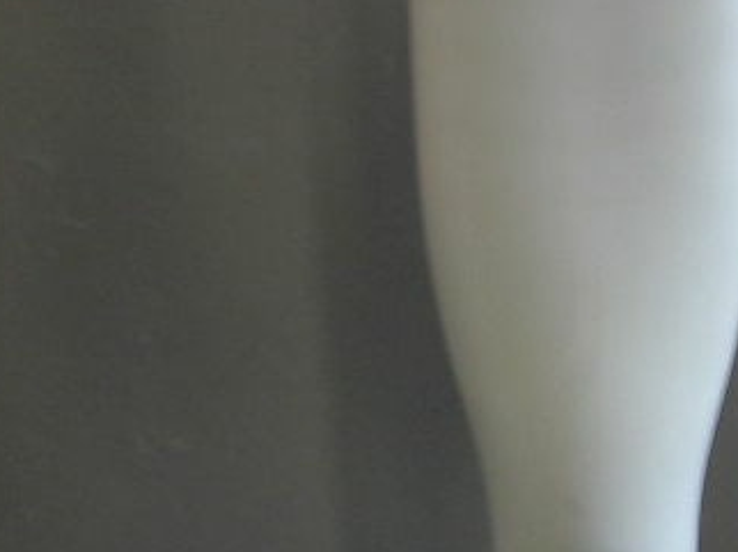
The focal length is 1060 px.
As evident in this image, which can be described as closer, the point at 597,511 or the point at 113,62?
the point at 597,511

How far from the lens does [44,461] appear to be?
358 mm

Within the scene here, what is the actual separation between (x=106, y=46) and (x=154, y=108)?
0.074 feet

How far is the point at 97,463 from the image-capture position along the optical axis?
0.356 m

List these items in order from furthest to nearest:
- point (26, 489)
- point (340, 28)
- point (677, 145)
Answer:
point (26, 489) > point (340, 28) > point (677, 145)

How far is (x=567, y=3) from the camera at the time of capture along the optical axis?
4.82 inches

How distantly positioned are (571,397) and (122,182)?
0.732 feet

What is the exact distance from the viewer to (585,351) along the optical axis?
13.2 centimetres

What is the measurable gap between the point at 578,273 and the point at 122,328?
0.236m

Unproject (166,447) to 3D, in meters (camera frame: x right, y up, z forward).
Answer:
(-0.063, -0.054, 0.351)

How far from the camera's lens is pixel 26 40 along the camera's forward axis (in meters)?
0.320

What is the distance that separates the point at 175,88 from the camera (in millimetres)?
318

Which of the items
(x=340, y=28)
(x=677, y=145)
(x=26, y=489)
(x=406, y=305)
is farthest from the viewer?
(x=26, y=489)

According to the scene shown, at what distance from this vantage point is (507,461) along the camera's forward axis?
0.464 feet

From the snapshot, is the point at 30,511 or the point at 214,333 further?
the point at 30,511

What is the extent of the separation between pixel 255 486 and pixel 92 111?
12.8 cm

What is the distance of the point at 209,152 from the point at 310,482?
10.9cm

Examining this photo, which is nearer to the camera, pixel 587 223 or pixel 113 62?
pixel 587 223

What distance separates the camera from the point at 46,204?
1.096ft

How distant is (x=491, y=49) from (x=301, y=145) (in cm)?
19.4

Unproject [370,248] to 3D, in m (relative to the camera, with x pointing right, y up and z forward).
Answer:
(0.000, 0.008, 0.323)

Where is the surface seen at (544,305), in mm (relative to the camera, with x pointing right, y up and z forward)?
(22, -4, 132)

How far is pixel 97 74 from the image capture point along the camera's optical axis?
0.320 metres
